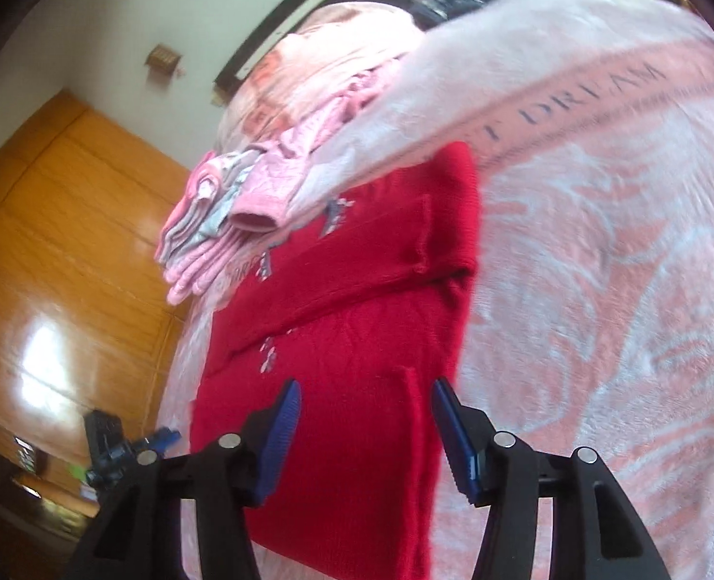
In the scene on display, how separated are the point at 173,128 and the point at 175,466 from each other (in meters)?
2.534

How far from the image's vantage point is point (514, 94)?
0.259 metres

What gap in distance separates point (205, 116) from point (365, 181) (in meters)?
2.041

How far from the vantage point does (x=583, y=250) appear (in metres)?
0.143

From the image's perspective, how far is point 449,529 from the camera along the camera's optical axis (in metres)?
0.117

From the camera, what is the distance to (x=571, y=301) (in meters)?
0.137

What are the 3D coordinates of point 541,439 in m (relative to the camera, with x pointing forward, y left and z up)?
(0.114, -0.093, -0.074)

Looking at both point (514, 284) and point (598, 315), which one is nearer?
point (598, 315)

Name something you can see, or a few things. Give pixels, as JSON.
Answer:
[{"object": "wooden wardrobe", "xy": [65, 247]}]

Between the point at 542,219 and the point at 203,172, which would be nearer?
the point at 542,219

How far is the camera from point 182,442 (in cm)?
43.6

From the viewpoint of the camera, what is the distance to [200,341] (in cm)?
59.0

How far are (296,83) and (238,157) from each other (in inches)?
10.84

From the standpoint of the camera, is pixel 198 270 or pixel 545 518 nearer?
pixel 545 518

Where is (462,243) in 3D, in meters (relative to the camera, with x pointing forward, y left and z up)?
(0.196, -0.073, 0.033)

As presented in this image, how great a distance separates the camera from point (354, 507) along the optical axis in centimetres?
16.0

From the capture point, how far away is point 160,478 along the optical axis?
0.056 meters

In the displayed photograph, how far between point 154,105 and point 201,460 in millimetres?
2560
